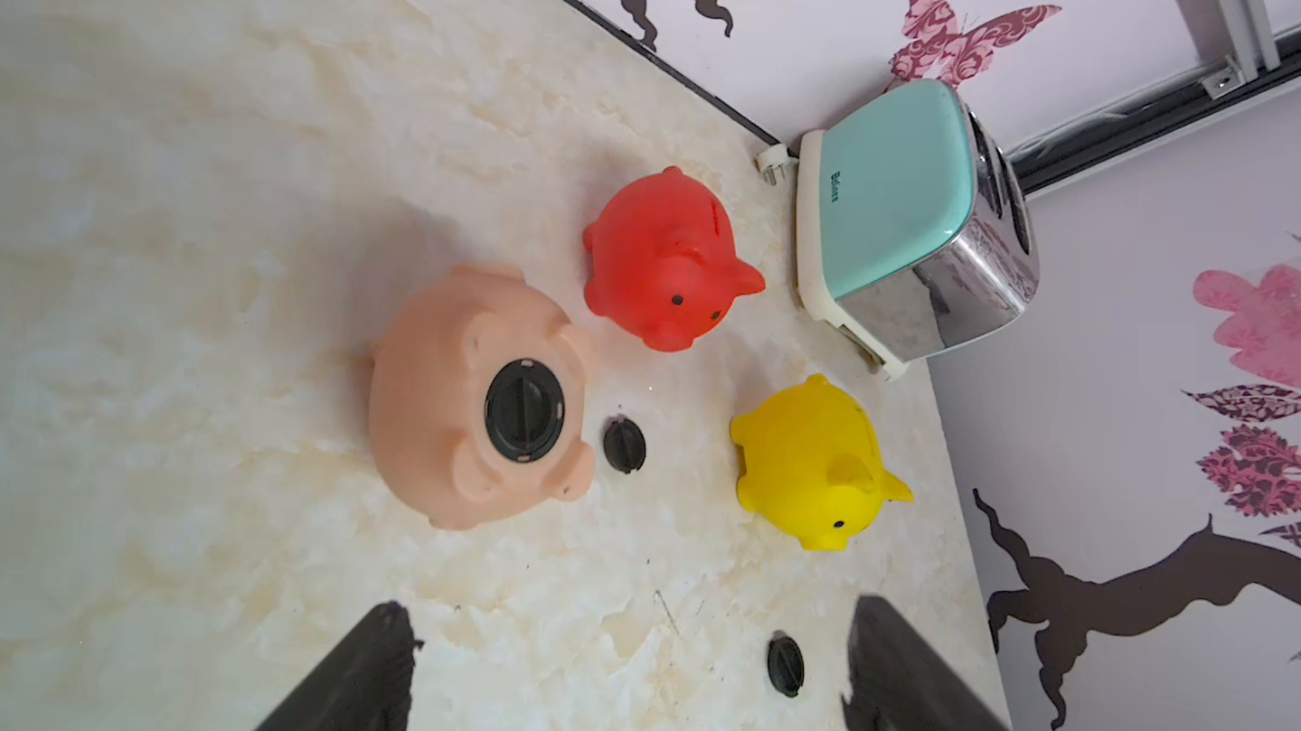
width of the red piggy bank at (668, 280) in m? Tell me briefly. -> Best guess: 0.112 m.
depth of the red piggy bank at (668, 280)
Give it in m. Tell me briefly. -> I'd say 0.393 m.
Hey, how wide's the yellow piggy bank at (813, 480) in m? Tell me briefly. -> My estimate is 0.113 m.
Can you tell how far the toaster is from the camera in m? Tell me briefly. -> That's 0.572 m.
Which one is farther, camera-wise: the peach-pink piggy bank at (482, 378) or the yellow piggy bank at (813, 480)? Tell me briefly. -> It would be the yellow piggy bank.
